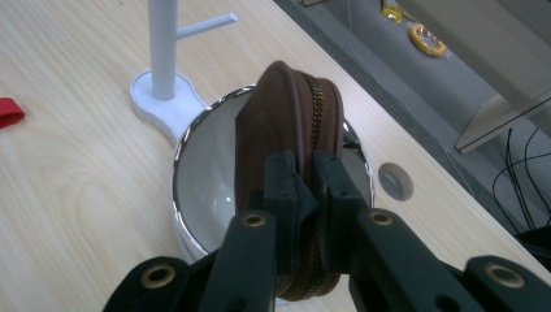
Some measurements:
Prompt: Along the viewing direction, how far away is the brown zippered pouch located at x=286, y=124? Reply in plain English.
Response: The range from the camera to the brown zippered pouch located at x=286, y=124 is 12.4 centimetres.

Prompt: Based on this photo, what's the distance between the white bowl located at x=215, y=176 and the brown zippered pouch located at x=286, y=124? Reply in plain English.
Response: Measured in 3D, the distance from the white bowl located at x=215, y=176 to the brown zippered pouch located at x=286, y=124 is 8.7 centimetres.

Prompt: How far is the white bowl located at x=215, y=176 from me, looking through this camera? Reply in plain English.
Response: Looking through the camera, the white bowl located at x=215, y=176 is about 19.3 centimetres away.

